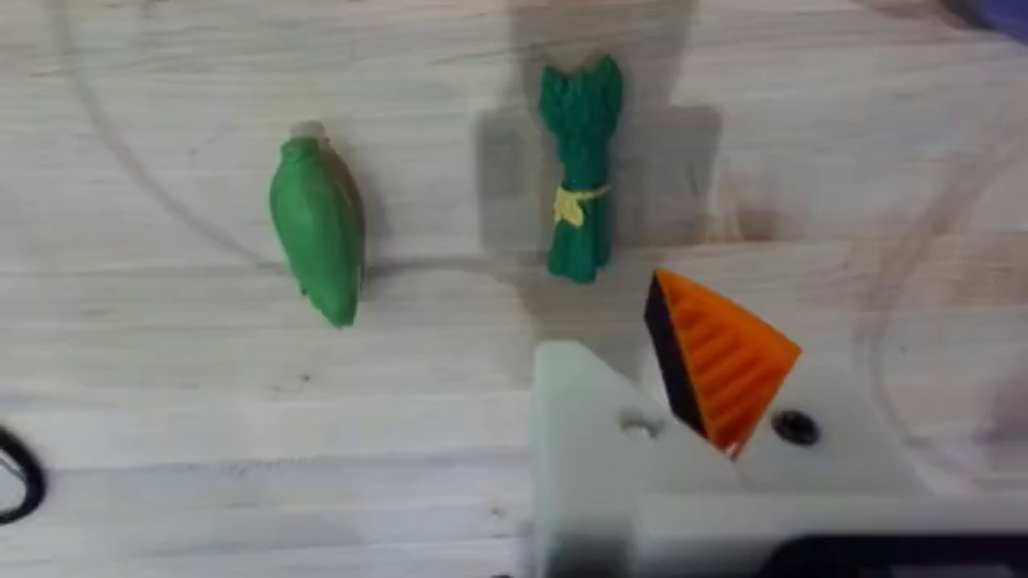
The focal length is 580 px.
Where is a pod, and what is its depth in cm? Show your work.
Pixel: (315, 225)
Endpoints: (278, 240), (363, 211)
Size in the image = sqrt((363 - 278)**2 + (240 - 211)**2) = 90 px
Actual size ~ 3.9 cm
Depth = focal length * actual size / size in the image = 580 * 3.9 / 90 = 25.1 cm
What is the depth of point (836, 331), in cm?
32.2
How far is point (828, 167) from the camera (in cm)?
28.2
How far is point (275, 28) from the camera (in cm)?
24.6
